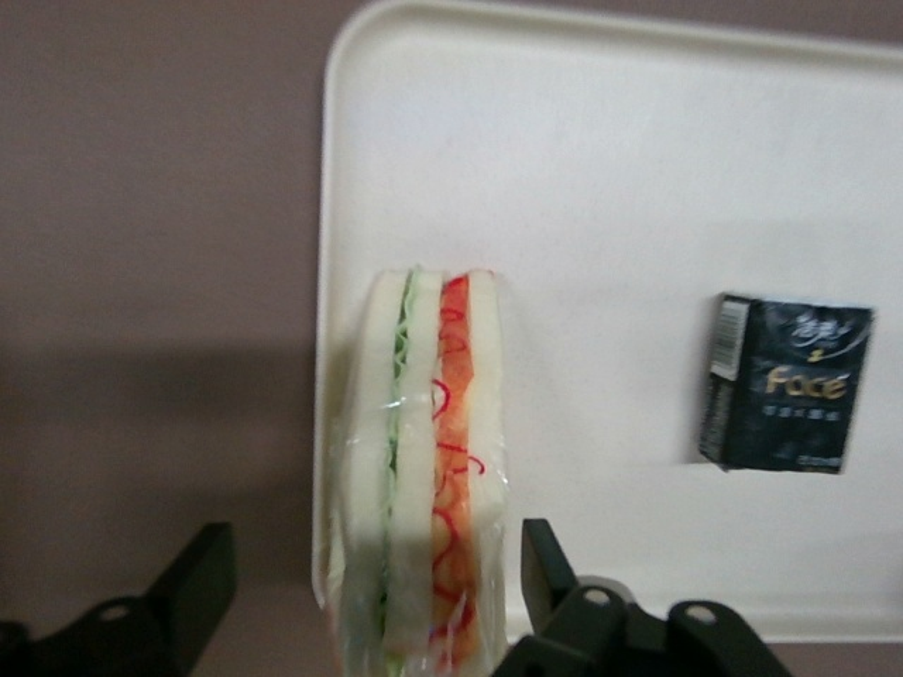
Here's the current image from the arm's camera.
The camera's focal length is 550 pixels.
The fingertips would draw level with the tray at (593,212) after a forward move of 3.3 inches.
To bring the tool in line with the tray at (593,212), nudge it right.
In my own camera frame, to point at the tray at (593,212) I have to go up.
